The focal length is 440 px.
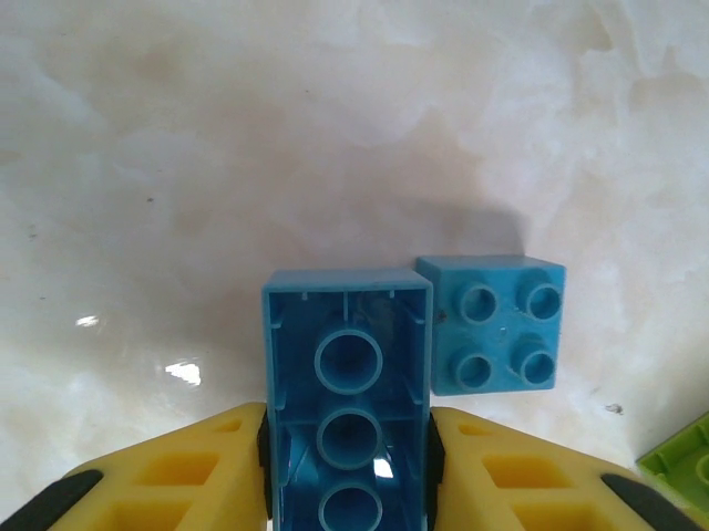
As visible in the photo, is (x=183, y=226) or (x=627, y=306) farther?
(x=627, y=306)

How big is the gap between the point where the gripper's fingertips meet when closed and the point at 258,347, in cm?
3.6

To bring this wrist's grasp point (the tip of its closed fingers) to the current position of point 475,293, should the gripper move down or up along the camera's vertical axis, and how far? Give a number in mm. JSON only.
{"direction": "up", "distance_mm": 28}

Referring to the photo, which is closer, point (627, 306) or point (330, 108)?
point (330, 108)

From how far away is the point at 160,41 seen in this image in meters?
0.10

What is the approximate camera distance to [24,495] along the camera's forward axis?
0.374 ft

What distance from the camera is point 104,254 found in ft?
0.35

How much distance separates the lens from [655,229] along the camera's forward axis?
12.7 centimetres

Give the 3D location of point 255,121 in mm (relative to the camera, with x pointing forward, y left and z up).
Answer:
(106, 22, 36)

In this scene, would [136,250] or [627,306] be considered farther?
[627,306]

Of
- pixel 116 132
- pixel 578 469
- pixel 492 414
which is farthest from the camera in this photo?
pixel 492 414

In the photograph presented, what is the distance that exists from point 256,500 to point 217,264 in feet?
0.19

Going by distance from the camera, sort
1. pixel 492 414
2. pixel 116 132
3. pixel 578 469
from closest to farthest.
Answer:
1. pixel 578 469
2. pixel 116 132
3. pixel 492 414

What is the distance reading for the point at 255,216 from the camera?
110 millimetres

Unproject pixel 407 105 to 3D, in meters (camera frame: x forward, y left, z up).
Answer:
(0.111, -0.015, 0.042)

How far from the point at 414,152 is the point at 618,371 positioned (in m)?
0.09

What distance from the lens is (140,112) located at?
0.10 m

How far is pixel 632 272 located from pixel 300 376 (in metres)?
0.10

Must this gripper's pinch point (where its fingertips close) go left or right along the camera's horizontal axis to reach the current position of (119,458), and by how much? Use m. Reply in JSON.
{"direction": "left", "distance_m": 0.036}

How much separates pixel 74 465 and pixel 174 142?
89 mm

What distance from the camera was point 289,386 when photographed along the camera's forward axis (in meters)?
0.09

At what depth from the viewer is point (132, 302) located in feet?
0.36

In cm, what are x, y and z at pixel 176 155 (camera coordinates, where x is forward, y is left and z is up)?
(10.5, 4.1, 2.8)

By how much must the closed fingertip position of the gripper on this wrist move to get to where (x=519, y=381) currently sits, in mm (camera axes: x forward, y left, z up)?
(13, -41, 7)

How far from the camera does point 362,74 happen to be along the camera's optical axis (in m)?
0.11

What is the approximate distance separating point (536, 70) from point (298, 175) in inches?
2.70
